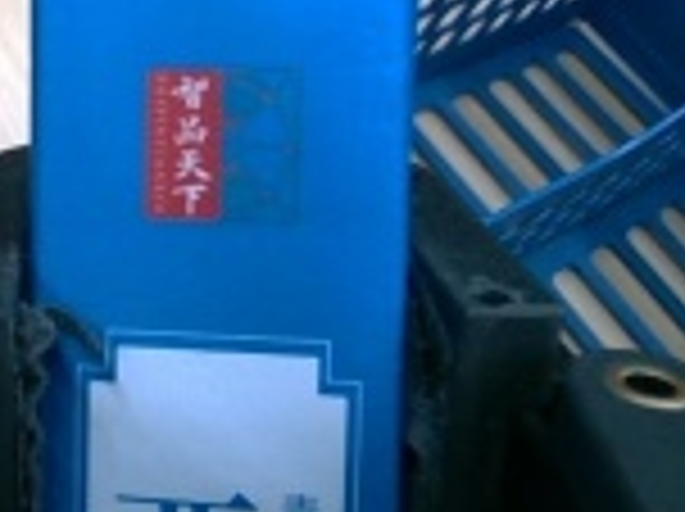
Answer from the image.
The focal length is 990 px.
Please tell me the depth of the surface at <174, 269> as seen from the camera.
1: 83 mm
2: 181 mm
1
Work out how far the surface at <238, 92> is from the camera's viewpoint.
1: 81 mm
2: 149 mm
1
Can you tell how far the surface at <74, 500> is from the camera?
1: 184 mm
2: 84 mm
2
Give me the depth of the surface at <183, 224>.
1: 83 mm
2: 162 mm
1
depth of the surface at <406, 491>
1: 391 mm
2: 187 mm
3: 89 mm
3
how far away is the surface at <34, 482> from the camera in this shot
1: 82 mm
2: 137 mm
1
